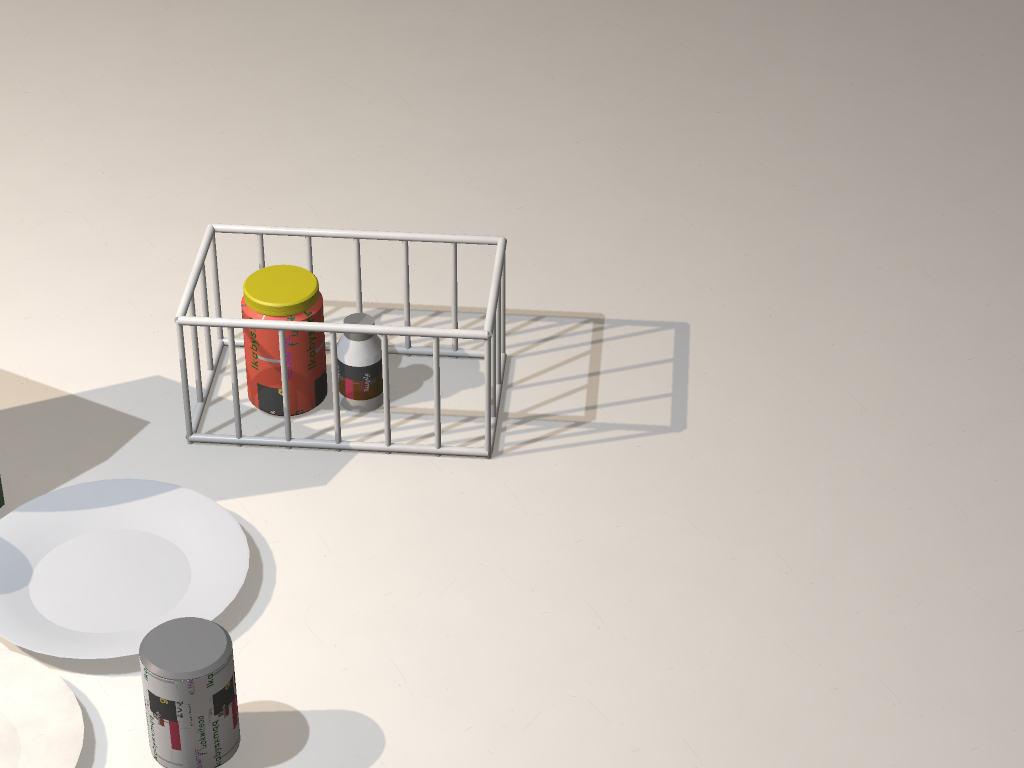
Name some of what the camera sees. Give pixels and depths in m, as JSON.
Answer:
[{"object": "jar", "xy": [302, 347], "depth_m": 2.271}, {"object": "bottle", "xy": [360, 368], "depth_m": 2.293}]

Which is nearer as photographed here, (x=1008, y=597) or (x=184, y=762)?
(x=184, y=762)

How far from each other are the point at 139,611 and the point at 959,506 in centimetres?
76.1

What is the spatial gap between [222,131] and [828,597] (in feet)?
3.420

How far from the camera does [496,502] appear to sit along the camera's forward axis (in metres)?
2.208

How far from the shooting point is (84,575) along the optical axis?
211.4cm

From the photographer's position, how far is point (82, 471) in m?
2.245

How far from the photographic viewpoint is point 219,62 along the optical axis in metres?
2.921

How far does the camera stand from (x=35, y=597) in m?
2.090

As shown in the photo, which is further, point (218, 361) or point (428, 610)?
point (218, 361)

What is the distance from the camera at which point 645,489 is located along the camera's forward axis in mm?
2225

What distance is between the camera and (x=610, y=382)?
7.765 ft

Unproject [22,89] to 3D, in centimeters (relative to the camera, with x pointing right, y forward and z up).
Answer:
(-59.3, 286.3, 35.7)

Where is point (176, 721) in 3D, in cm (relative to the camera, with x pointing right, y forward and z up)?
(-26.7, 188.0, -26.8)

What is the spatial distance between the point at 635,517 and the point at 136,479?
0.465 m

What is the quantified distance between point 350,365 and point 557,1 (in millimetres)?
930

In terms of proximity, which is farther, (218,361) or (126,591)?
(218,361)

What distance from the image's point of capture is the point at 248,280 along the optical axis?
7.458ft
